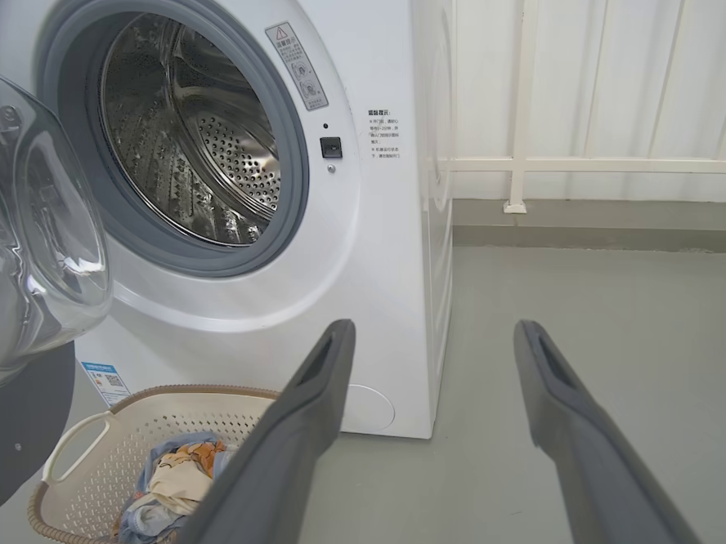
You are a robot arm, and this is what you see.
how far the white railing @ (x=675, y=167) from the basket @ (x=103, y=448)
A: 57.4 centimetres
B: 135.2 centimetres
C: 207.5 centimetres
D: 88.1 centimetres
B: 135.2 centimetres

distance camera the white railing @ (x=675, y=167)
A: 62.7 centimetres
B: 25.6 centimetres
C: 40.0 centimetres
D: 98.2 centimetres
D: 98.2 centimetres

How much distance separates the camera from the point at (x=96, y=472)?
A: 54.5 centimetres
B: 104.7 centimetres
A: 54.5 centimetres

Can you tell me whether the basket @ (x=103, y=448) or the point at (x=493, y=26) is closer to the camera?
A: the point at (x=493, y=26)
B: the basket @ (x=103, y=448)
B: the basket @ (x=103, y=448)

